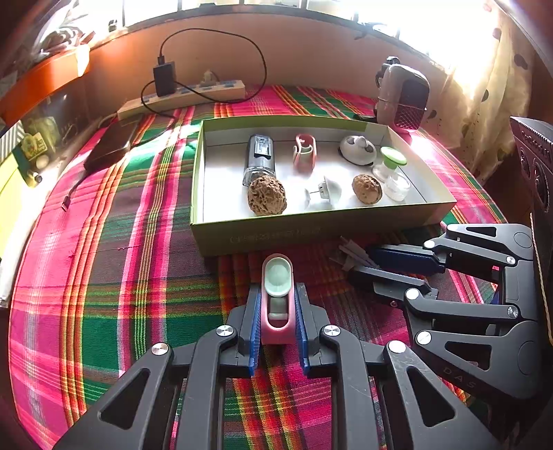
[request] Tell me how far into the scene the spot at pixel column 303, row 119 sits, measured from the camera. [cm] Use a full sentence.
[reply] From where the picture was taken, the spot at pixel column 303, row 119 is about 21.7 cm away.
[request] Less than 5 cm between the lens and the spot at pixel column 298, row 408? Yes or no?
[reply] No.
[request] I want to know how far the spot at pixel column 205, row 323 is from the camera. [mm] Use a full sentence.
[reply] The distance from the camera to the spot at pixel column 205, row 323 is 115 mm.
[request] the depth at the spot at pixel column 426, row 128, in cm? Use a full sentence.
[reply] From where the picture was taken, the spot at pixel column 426, row 128 is about 56.6 cm away.
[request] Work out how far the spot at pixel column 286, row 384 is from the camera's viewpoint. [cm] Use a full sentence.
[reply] Along the camera's viewing axis, the spot at pixel column 286, row 384 is 9.8 cm out.
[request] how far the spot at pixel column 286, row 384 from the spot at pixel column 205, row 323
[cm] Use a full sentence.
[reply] Going straight from the spot at pixel column 286, row 384 to the spot at pixel column 205, row 323 covers 5.9 cm.
